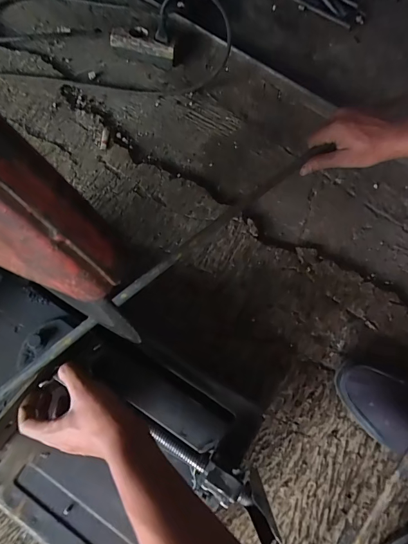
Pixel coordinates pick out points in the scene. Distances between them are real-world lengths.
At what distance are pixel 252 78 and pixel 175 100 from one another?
0.198m

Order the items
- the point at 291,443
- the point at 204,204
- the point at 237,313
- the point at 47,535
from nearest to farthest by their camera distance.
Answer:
1. the point at 47,535
2. the point at 291,443
3. the point at 237,313
4. the point at 204,204

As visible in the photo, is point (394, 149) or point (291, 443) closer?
point (394, 149)

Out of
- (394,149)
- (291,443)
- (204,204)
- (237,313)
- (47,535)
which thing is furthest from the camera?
(204,204)

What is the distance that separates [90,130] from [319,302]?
0.546 meters

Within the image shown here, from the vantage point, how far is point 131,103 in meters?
0.763

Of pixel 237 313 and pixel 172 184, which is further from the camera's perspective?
pixel 172 184

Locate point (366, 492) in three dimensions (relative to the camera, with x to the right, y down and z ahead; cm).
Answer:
(22.0, 29.8, 48.7)

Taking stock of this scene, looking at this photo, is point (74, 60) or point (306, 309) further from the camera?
point (74, 60)

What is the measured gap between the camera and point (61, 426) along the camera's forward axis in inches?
13.90

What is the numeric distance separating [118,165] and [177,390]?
0.434 m

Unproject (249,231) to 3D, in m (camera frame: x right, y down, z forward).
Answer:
(0.080, -0.072, 0.634)

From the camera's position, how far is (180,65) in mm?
833

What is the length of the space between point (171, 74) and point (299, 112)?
11.90 inches

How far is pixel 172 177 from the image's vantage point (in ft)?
2.212

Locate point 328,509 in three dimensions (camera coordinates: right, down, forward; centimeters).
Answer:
(16.5, 31.5, 47.7)

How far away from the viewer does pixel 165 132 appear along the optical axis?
0.730 meters

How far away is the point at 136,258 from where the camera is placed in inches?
23.30

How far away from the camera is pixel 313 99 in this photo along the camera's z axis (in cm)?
78.2

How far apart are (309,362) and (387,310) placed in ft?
0.533

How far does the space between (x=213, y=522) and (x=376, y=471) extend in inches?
12.72

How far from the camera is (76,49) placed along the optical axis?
32.50 inches

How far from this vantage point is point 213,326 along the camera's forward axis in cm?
56.3
